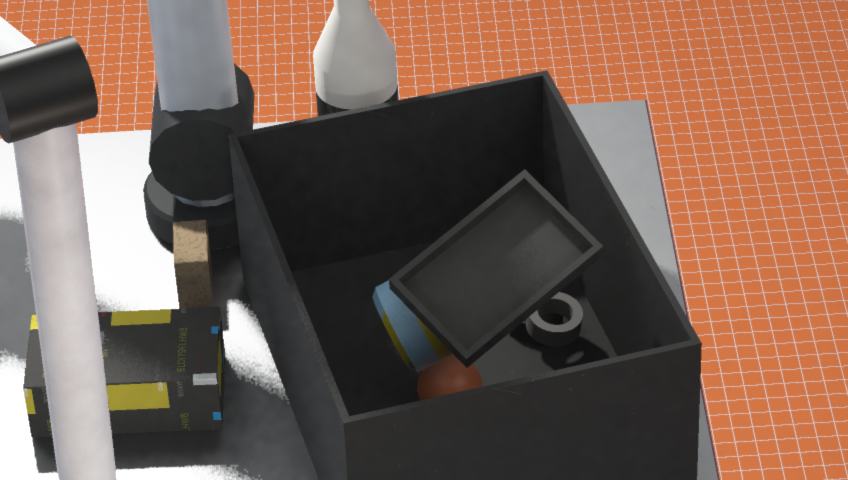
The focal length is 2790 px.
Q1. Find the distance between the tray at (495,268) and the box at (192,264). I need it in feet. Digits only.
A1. 1.1

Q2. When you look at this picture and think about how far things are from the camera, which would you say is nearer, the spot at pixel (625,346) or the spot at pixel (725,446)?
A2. spot at pixel (625,346)

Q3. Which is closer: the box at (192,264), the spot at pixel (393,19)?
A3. box at (192,264)

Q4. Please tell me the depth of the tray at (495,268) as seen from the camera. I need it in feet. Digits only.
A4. 7.8

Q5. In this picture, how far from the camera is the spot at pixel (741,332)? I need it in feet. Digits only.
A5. 12.6

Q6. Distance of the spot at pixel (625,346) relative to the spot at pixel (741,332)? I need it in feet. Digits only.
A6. 4.6

